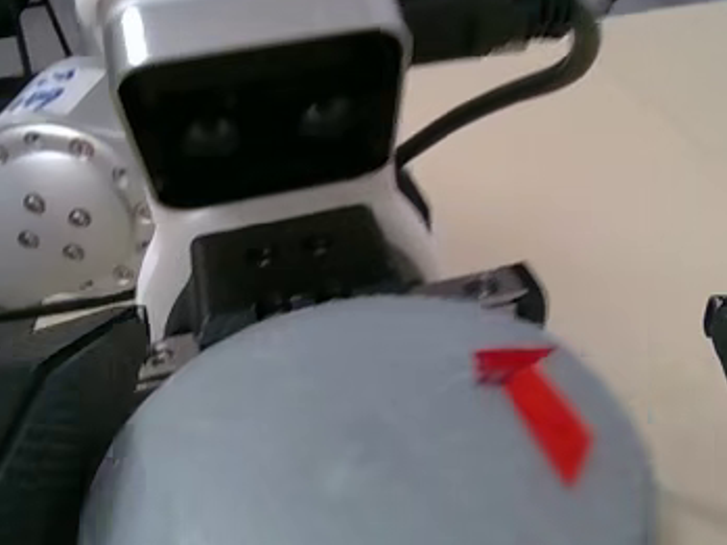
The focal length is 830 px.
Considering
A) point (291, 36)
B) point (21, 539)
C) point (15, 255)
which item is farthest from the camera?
point (15, 255)

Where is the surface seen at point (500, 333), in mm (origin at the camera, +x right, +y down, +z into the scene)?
(14, 6, 82)

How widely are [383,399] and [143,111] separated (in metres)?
0.062

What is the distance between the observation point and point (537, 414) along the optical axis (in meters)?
0.074

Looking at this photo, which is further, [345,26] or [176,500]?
[345,26]

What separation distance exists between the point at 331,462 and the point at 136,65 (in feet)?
0.205

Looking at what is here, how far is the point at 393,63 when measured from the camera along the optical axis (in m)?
0.119

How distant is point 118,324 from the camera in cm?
8.6

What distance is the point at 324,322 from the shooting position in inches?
3.38

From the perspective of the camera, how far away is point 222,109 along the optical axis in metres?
0.120

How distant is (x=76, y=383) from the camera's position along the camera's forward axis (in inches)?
2.97

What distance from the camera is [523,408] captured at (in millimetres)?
75

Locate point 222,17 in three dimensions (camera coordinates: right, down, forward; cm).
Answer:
(-1.9, -3.4, 11.0)

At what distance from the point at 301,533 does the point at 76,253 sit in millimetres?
179

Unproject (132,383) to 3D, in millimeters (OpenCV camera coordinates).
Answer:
(-25, 12, 89)

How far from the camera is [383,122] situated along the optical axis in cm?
13.2

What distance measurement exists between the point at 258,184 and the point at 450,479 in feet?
0.269

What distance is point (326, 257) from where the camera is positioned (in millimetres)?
143

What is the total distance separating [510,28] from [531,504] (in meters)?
0.102

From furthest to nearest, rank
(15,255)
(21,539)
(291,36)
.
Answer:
1. (15,255)
2. (291,36)
3. (21,539)

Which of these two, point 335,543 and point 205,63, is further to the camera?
point 205,63

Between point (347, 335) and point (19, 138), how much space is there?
161 mm

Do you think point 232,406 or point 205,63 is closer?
point 232,406
